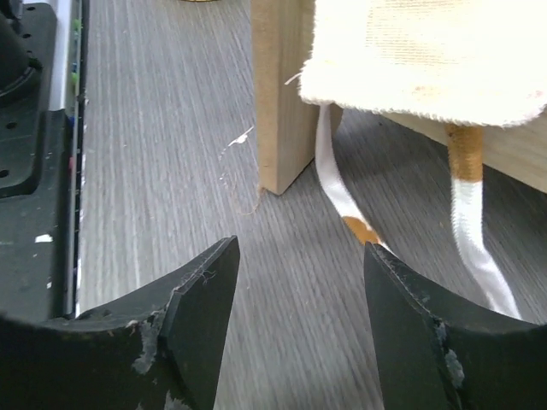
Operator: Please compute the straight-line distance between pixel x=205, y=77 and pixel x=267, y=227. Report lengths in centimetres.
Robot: They're about 14.2 centimetres apart.
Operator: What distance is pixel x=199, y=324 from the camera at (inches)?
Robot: I'd say 4.0 inches.
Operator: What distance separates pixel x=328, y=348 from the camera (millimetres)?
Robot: It's about 174 millimetres away.
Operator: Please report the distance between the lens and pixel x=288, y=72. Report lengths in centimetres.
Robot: Roughly 15.7 centimetres from the viewpoint.
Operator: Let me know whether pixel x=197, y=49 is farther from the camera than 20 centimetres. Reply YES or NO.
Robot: YES
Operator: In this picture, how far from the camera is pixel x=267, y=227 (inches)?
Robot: I'd estimate 8.3 inches.
